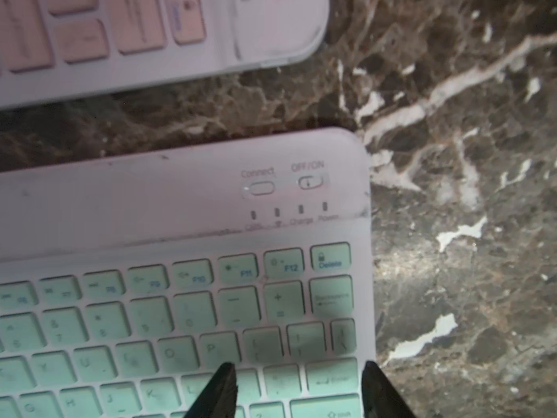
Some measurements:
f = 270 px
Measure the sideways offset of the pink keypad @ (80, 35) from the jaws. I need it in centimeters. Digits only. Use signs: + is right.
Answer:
-6.7
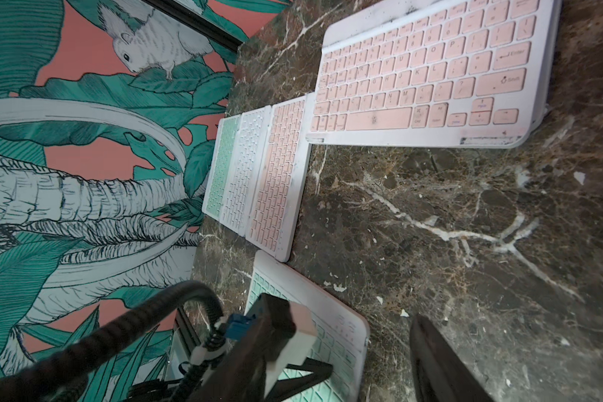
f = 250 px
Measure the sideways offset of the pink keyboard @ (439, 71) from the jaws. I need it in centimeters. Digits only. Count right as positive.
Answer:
8.1
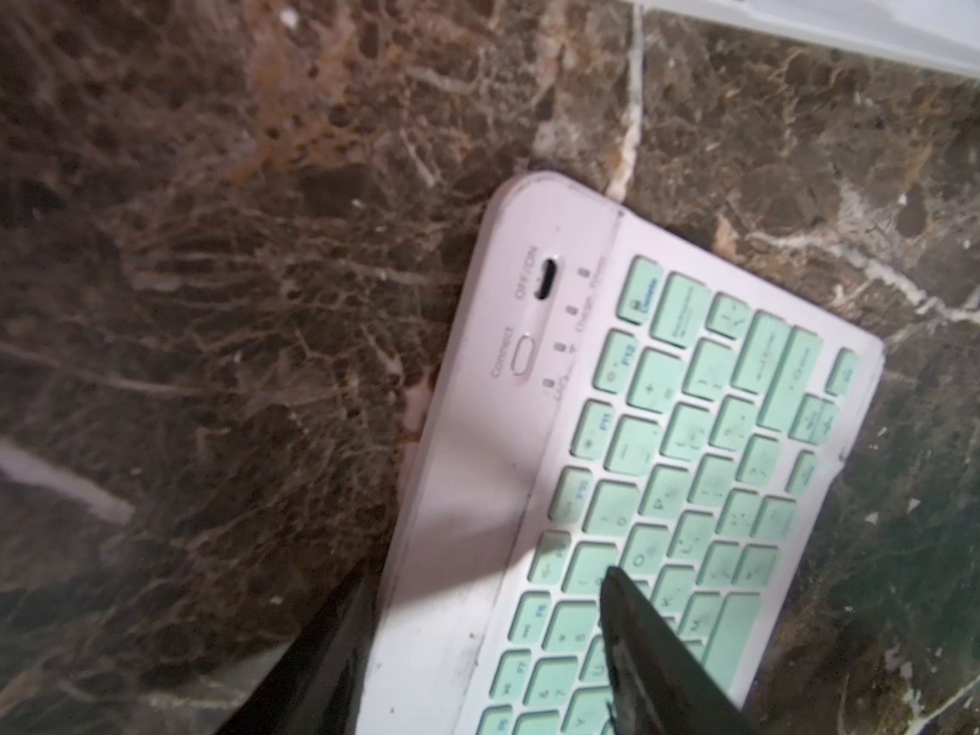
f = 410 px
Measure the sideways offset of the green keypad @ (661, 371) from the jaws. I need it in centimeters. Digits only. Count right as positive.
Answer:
4.8
